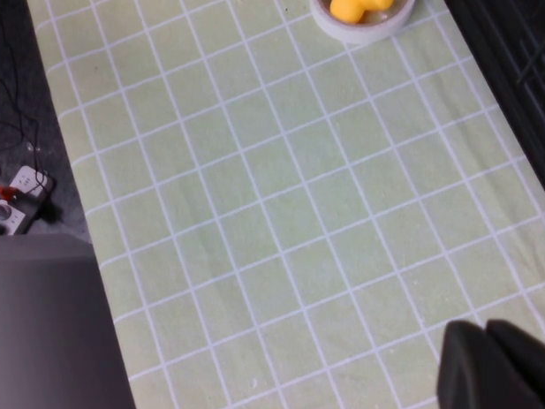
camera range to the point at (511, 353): 0.10 m
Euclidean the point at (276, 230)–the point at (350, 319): 0.09 m
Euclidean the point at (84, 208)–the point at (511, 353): 0.42 m
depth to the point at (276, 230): 0.44 m
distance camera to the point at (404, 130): 0.46 m
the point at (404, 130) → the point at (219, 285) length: 0.20 m
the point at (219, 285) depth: 0.44 m
